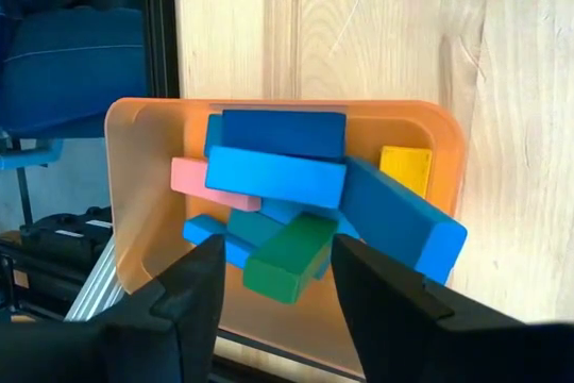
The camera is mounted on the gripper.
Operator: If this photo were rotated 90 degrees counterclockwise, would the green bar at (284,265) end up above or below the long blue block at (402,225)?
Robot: below
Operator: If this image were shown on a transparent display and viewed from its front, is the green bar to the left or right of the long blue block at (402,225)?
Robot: left
